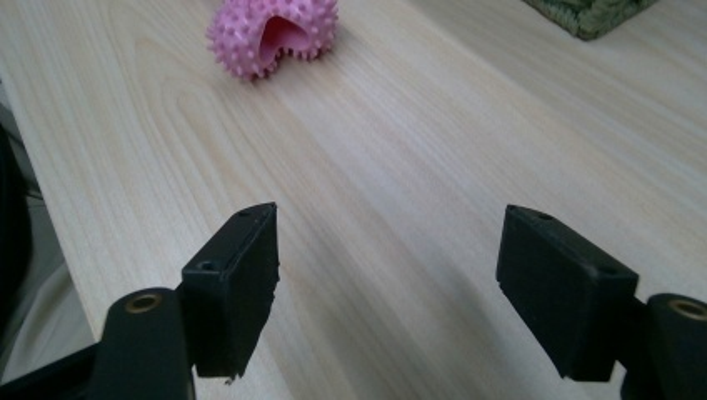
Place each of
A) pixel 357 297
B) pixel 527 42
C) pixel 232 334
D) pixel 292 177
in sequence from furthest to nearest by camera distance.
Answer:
pixel 527 42, pixel 292 177, pixel 357 297, pixel 232 334

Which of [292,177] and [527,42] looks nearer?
[292,177]

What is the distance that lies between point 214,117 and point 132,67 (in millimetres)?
60

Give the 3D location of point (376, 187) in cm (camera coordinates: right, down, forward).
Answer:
(0.9, -0.5, 14.3)

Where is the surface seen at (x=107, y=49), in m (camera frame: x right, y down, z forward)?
(-0.130, -0.080, 0.191)

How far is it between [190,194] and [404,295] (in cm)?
9.4

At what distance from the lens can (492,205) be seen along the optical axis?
0.14 meters

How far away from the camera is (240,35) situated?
14.9cm

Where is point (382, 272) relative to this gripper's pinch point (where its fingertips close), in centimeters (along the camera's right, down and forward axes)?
(0.2, 1.9, 1.6)

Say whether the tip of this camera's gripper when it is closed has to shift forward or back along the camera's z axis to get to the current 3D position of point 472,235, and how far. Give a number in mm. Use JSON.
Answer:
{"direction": "forward", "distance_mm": 19}

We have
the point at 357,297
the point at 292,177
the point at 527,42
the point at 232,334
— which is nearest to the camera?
the point at 232,334

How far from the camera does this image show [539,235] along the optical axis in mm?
79

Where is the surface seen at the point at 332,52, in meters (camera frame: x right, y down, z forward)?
(-0.010, -0.072, 0.176)

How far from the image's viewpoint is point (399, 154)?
14.9 centimetres

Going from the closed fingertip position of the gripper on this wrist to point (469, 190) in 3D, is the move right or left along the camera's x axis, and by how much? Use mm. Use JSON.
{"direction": "right", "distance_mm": 36}

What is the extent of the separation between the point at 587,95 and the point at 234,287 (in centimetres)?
16.1

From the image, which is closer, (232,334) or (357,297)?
(232,334)

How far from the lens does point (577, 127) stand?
0.483 feet

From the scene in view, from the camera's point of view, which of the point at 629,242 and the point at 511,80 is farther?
the point at 511,80

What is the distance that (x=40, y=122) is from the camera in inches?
6.78

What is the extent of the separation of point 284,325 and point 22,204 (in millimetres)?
227

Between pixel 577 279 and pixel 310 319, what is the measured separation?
84 mm

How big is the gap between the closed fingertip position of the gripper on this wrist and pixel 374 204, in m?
0.03

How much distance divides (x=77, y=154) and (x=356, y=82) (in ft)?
0.43

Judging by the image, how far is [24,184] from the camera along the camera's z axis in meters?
0.24

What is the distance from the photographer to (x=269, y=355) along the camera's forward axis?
120 mm

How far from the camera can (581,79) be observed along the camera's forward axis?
157mm
